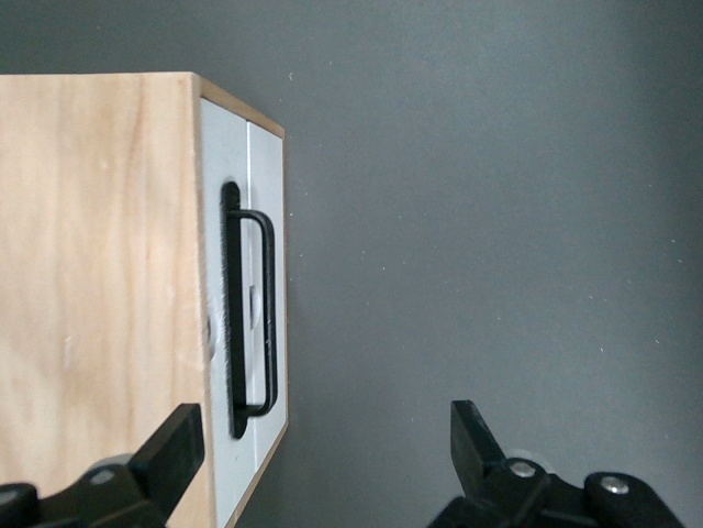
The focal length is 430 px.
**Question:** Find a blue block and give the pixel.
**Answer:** I don't see the blue block anywhere in the frame.

**Question:** Locate a black bar handle with one point.
**Answer:** column 256, row 319

